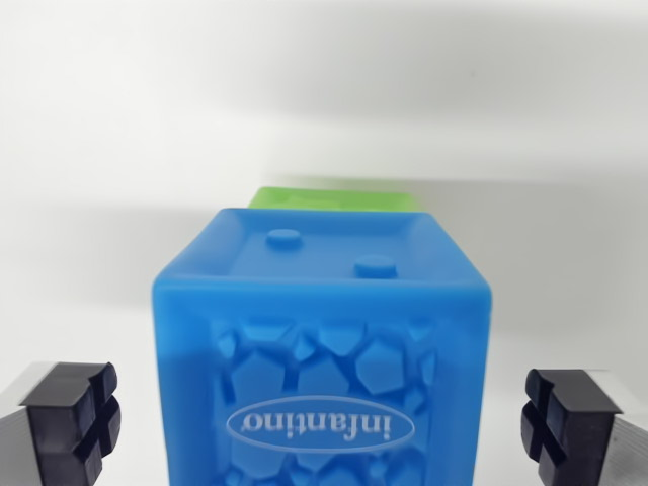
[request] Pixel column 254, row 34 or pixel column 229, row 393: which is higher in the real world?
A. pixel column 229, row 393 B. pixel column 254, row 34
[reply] A
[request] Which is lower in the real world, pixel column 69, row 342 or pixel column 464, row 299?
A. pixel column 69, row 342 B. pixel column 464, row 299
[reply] A
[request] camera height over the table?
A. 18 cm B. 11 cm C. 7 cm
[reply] A
